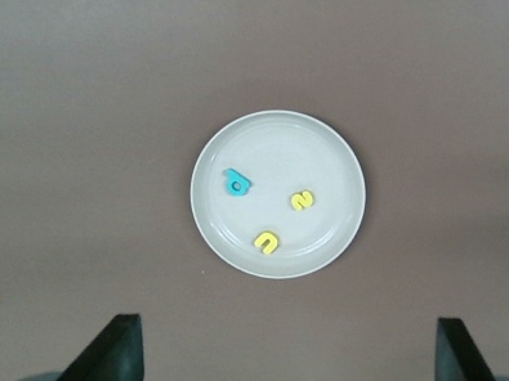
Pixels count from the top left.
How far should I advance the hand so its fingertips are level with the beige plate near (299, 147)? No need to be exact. 0.41 m
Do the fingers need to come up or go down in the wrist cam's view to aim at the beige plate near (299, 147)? up
